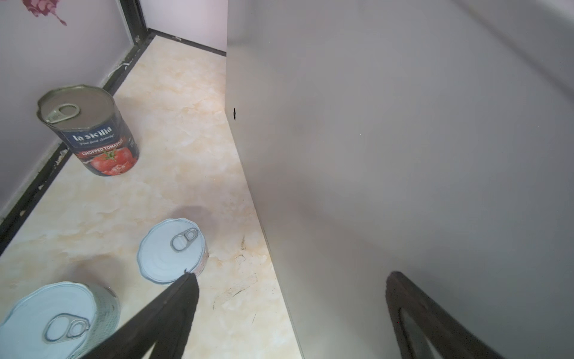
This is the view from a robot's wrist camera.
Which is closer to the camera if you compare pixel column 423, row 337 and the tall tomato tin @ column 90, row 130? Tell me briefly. The closer one is pixel column 423, row 337.
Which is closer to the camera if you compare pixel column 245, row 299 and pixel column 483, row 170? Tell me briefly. The closer one is pixel column 483, row 170.
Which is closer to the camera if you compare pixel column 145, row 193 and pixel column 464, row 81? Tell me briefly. The closer one is pixel column 464, row 81.
